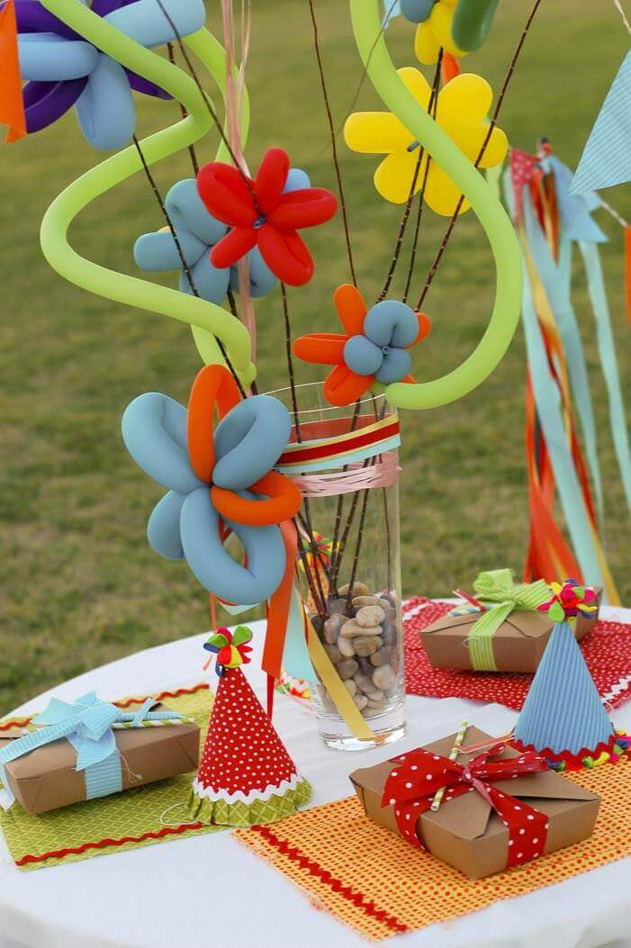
depth reading for the brown gift box at (478, 818) - 1.5 meters
the glass cylinder vase at (350, 557) distance to camera - 1.7 meters
distance camera to the spot at (580, 694) - 1.7 meters
the blue striped party hat at (563, 689) depth (from camera) - 1.7 meters
the spot at (558, 747) distance from lens - 1.7 meters
the spot at (558, 747)–the brown gift box at (478, 818) distance - 0.2 meters
the spot at (361, 555) camera range - 1.7 meters
the spot at (612, 799) depth - 1.6 meters
